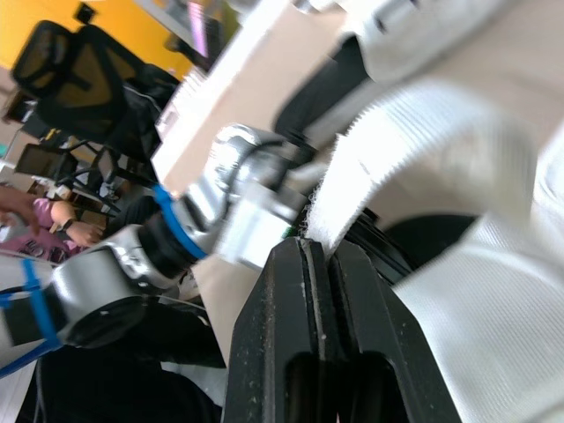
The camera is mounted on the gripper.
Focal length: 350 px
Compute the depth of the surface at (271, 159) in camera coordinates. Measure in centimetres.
Somewhere near 24.2 cm.

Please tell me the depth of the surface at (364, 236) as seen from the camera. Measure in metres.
About 0.205 m from the camera.

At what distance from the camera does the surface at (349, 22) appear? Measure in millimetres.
Looks like 254 mm.

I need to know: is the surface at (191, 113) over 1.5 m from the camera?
nope

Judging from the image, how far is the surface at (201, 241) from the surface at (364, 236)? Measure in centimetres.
It's about 14.3 cm.

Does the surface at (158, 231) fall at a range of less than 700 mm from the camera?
yep

